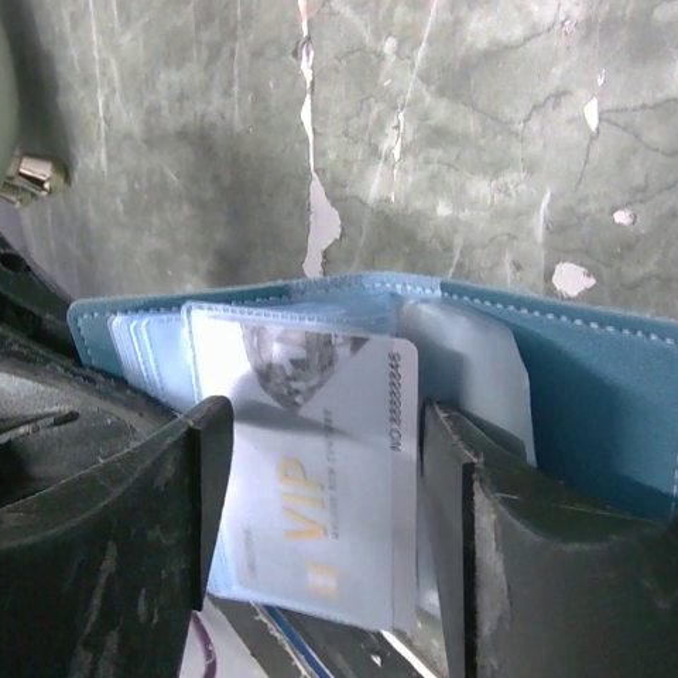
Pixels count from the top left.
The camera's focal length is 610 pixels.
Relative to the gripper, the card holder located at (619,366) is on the right.
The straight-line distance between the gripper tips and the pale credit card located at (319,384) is 0.6 inches.
